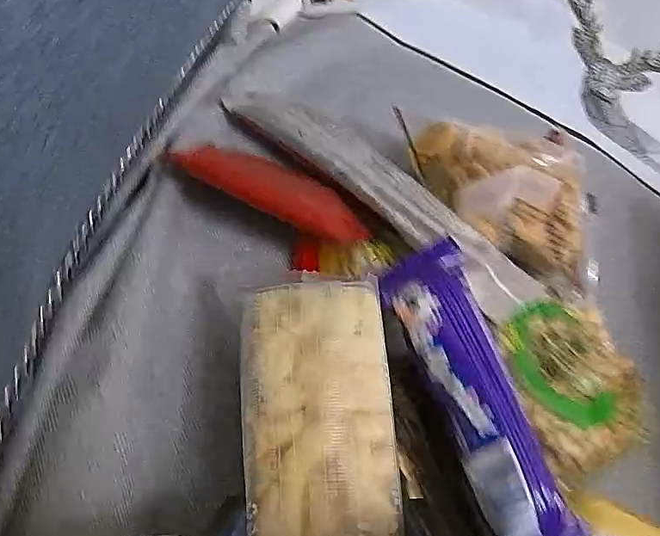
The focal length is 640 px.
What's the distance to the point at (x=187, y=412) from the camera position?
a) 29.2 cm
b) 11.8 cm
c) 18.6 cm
c)
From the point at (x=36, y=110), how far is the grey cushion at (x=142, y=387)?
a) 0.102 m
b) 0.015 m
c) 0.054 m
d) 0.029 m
a)
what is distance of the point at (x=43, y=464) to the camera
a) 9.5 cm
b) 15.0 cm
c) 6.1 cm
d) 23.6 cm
b)
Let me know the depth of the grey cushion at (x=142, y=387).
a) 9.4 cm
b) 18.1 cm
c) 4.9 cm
b)
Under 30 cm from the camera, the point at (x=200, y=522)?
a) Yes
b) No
a)
